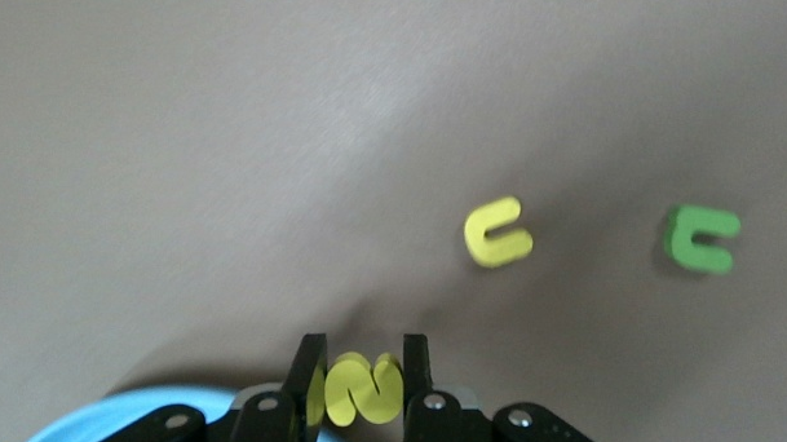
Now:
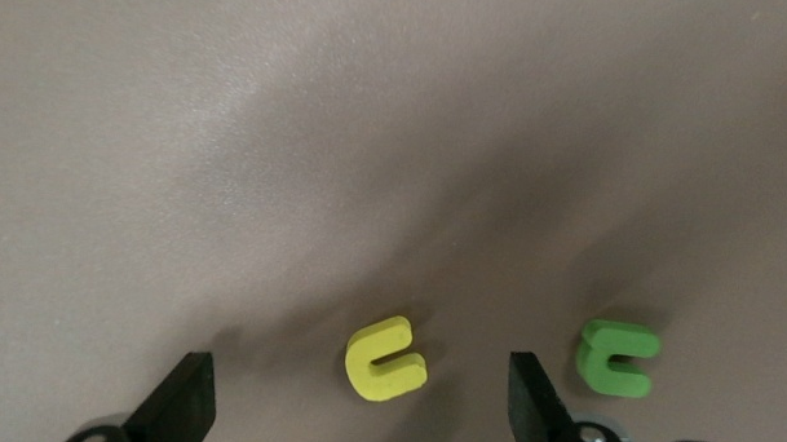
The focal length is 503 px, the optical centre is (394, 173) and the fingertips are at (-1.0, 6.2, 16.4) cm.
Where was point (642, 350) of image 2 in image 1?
[725, 230]
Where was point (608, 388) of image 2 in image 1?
[691, 263]
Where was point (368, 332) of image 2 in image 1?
[484, 207]
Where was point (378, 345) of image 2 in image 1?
[491, 216]
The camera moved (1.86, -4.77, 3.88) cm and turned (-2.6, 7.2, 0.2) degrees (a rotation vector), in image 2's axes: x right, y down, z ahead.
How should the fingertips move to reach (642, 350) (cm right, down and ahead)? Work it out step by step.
Match in image 1: (725, 230)
Lens distortion: small
Without the rotation = (725, 230) rotated by (2.6, -7.2, -0.2) degrees = (640, 203)
Parallax in y = 203 - 350 = -147 px
Pixels from centre = 203 - 173 = 30 px
Depth = (focal length * move down - pixels from centre * move ahead) / parallax = (503 * (-4.77) - 30 * 3.88) / (-147) = (-2399.31 - 116.4) / (-147) = -2515.71 / (-147) = 17.1 cm
Right of the camera = (x - centre x) * depth / focal length = (642 - 394) * 17.1 / 503 = 8.4 cm
Down from the camera = (y - centre y) * depth / focal length = (350 - 173) * 17.1 / 503 = 6.0 cm
Offset = (right, down, depth) - fingertips = (8.4, 6.0, 17.1) - (-1.0, 6.2, 16.4) = (9.4, -0.2, 0.7) cm
If I closed now, would that point be between the fingertips? no
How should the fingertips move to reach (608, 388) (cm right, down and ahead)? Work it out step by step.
Match in image 1: (691, 263)
Lens distortion: small
Without the rotation = (691, 263) rotated by (2.6, -7.2, -0.2) degrees = (610, 234)
Parallax in y = 234 - 388 = -154 px
Pixels from centre = 234 - 173 = 61 px
Depth = (focal length * move down - pixels from centre * move ahead) / parallax = (503 * (-4.77) - 61 * 3.88) / (-154) = (-2399.31 - 236.68) / (-154) = -2635.99 / (-154) = 17.1 cm
Right of the camera = (x - centre x) * depth / focal length = (608 - 394) * 17.1 / 503 = 7.3 cm
Down from the camera = (y - centre y) * depth / focal length = (388 - 173) * 17.1 / 503 = 7.3 cm
Offset = (right, down, depth) - fingertips = (7.3, 7.3, 17.1) - (-1.0, 6.2, 16.4) = (8.3, 1.1, 0.7) cm
If I closed now, would that point be between the fingertips? no
